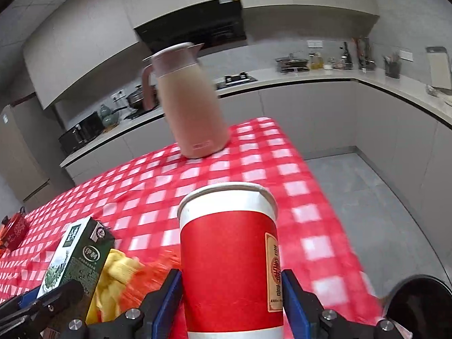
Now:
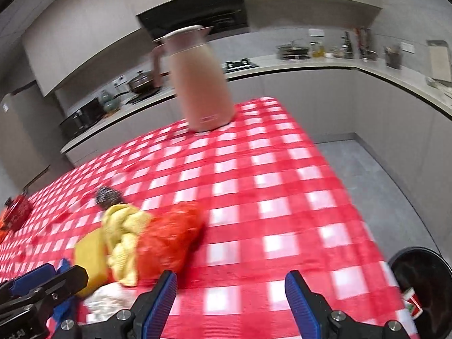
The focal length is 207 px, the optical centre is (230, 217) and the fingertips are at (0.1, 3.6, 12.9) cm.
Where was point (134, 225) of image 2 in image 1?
[120, 273]
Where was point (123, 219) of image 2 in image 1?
[109, 266]
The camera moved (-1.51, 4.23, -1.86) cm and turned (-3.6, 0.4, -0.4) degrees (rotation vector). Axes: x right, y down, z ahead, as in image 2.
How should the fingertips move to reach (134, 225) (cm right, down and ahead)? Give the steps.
Same point in image 1: (120, 273)
Lens distortion: too large to triangulate
Depth by eye ≈ 23.8 cm
Right of the camera ≈ -12.0 cm
Down from the camera ≈ 0.9 cm
From the fingertips = (right, down, depth) - fingertips = (-12.0, 0.9, 23.8) - (0.1, 3.6, 12.9) = (-12.1, -2.7, 10.9) cm
Between the fingers? no
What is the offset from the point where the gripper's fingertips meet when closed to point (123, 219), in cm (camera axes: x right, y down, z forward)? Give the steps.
Same point in image 1: (109, 266)
Lens distortion: too large to triangulate
Depth by eye ≈ 24.0 cm
Right of the camera ≈ -13.7 cm
Down from the camera ≈ 0.3 cm
From the fingertips = (right, down, depth) - fingertips = (-13.7, 0.3, 24.0) - (0.1, 3.6, 12.9) = (-13.8, -3.3, 11.1) cm
Between the fingers? no
